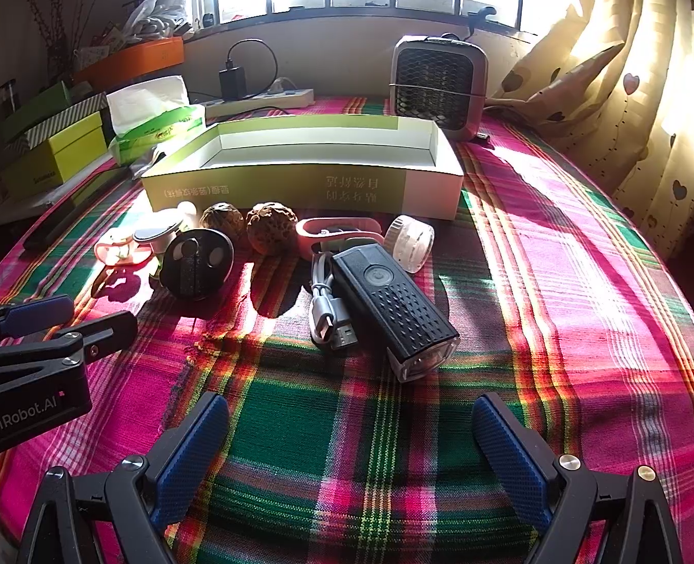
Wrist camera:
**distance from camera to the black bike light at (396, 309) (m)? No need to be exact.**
0.12 meters

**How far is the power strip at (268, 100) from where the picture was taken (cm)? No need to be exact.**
49 centimeters

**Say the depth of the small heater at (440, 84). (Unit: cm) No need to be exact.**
31 centimeters

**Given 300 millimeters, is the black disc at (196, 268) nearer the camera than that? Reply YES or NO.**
YES

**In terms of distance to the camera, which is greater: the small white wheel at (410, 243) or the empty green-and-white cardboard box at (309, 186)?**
the empty green-and-white cardboard box

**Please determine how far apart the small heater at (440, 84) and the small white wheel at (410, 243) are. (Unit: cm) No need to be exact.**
27 centimeters

